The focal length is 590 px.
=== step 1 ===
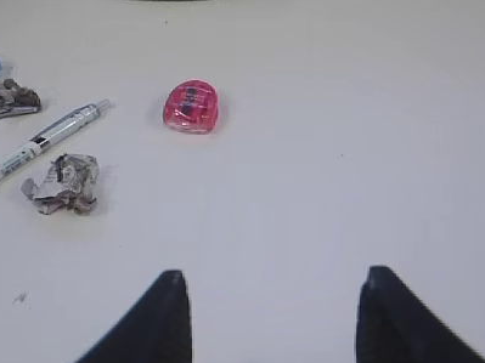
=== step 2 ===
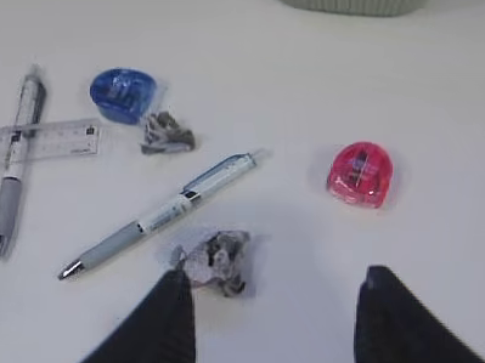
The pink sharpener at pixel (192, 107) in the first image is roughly 4 cm across.
